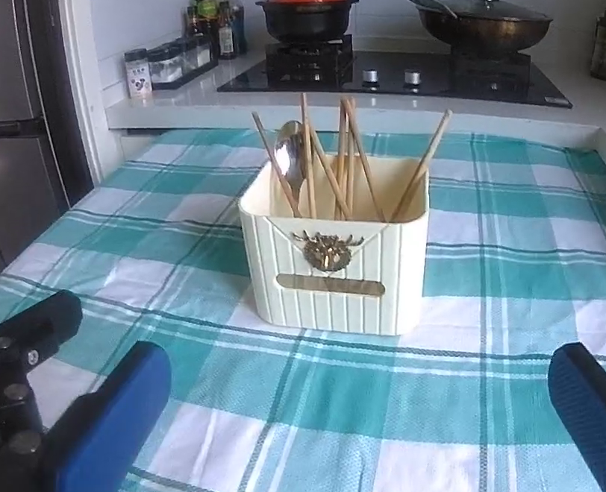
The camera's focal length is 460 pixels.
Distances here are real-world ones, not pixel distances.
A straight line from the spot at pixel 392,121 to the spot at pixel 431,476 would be 25.4 inches long.
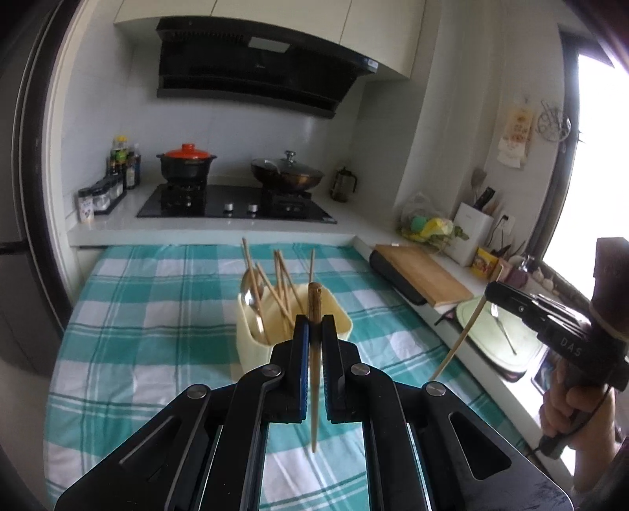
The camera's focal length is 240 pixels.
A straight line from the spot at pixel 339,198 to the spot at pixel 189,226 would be 34.2 inches long.
